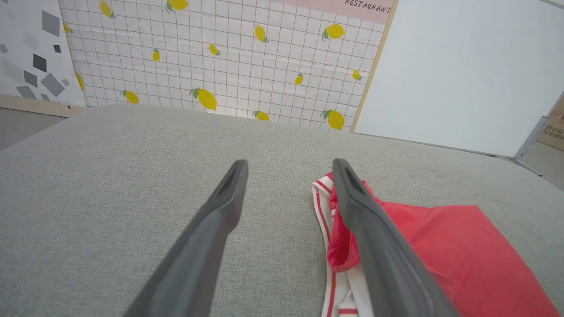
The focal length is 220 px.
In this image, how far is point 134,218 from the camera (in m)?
0.21

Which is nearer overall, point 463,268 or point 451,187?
point 463,268

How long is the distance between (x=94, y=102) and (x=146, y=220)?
3.654 feet

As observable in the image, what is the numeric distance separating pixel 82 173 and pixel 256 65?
0.75m

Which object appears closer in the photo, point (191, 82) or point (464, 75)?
point (191, 82)

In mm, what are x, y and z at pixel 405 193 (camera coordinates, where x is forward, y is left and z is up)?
(311, -182, -62)

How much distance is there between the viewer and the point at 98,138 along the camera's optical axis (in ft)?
1.06

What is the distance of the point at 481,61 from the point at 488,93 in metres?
0.20

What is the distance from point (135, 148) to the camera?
12.17 inches

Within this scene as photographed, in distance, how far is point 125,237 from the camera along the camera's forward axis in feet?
0.64

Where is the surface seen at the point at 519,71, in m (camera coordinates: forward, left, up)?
(1.035, -1.221, 0.404)

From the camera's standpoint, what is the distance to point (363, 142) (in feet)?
1.47

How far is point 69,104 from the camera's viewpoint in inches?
39.20

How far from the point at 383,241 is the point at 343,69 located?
93.4cm

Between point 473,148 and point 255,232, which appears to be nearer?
point 255,232

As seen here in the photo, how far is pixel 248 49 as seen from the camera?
0.86 meters

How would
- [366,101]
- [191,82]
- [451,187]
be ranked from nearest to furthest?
[451,187], [191,82], [366,101]

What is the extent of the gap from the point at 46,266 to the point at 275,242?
0.20 metres

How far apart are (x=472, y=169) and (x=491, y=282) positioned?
334 mm

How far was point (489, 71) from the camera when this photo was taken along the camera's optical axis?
1.04 metres

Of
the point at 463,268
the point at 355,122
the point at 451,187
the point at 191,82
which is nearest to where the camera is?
the point at 463,268

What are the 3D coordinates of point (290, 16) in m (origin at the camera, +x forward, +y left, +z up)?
(0.796, -0.034, 0.503)

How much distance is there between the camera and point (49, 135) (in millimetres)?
323
